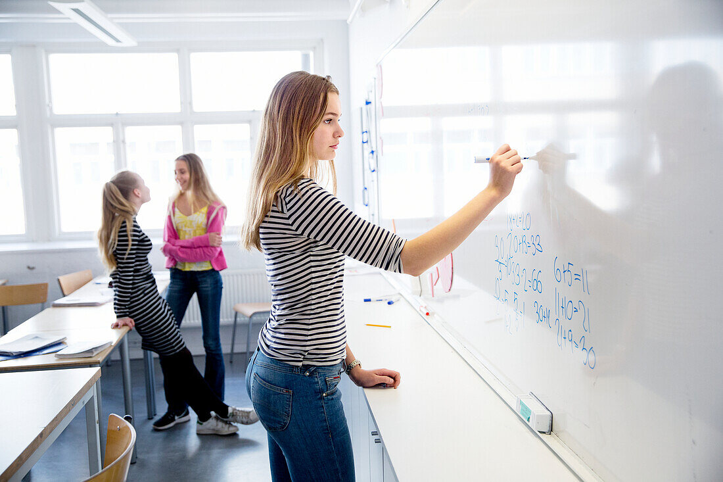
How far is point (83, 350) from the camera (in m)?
2.38
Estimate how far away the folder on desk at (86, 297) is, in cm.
334.2
